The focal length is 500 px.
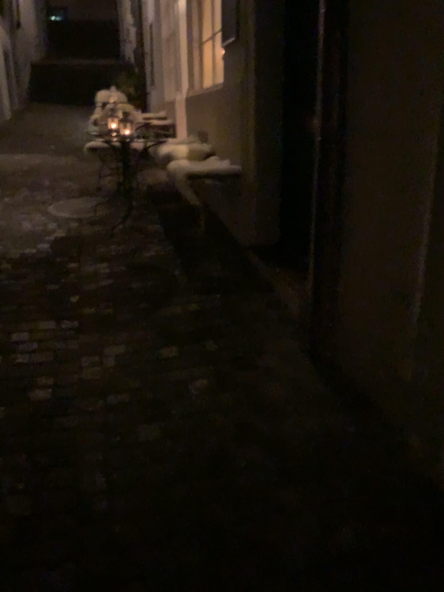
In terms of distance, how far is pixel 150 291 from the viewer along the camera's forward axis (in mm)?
3066

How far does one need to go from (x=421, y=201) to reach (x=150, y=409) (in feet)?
4.20

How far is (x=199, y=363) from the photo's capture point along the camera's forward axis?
7.60 feet

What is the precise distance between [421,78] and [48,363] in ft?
6.28

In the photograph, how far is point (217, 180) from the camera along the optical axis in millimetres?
3926

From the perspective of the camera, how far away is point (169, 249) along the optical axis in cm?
371

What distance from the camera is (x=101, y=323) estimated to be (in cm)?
271

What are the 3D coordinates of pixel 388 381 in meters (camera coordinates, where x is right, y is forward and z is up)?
(0.62, 1.85, -0.34)

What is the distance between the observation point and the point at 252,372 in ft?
7.34

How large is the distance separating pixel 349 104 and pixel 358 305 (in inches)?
30.7

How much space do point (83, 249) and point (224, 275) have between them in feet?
4.06

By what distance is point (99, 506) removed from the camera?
159cm

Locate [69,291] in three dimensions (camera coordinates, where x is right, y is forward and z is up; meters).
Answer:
(-0.94, 3.09, -0.01)

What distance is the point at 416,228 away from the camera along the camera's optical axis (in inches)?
61.5

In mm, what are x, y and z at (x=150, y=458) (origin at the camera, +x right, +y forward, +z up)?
(-253, 1782, -602)

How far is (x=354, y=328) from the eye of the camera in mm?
2062

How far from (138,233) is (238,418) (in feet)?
8.08
